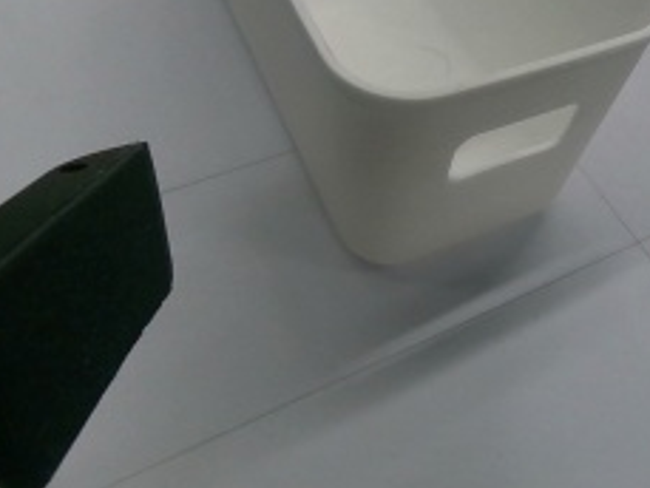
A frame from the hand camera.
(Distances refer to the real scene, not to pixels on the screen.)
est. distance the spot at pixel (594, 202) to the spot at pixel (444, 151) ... 10.5 cm.
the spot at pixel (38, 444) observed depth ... 6.9 cm.
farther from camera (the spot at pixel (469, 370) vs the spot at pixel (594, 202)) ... The spot at pixel (594, 202).
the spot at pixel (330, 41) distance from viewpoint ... 27.5 cm.
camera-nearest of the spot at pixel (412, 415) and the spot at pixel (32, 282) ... The spot at pixel (32, 282).
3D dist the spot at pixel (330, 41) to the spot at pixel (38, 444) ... 23.7 cm.
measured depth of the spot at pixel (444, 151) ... 15.4 cm.
